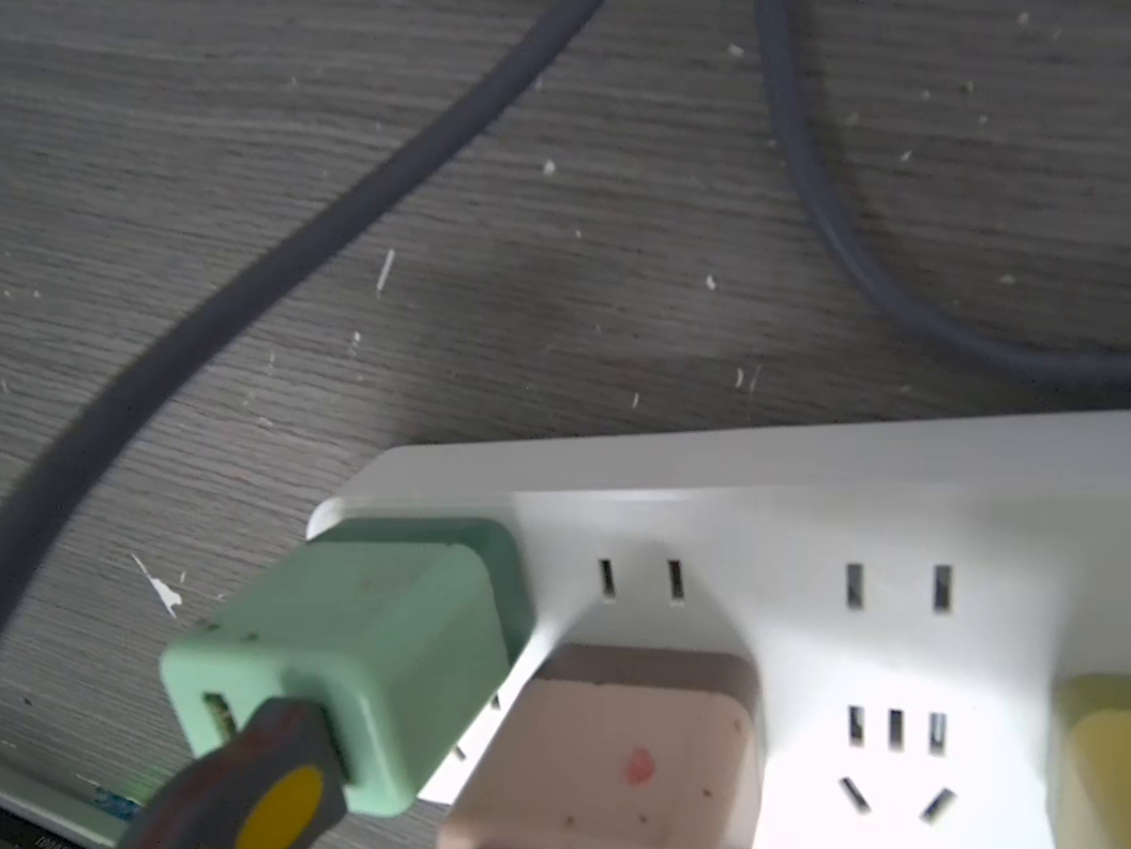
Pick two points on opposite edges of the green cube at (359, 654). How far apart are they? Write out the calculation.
Real span ≈ 4.5 cm
Edge pixels: (284, 558), (442, 759)
Apparent span = √((442 − 284)² + (759 − 558)²) = 256 px
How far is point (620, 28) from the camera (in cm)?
11.6
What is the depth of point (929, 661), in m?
0.117
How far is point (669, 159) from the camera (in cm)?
12.1
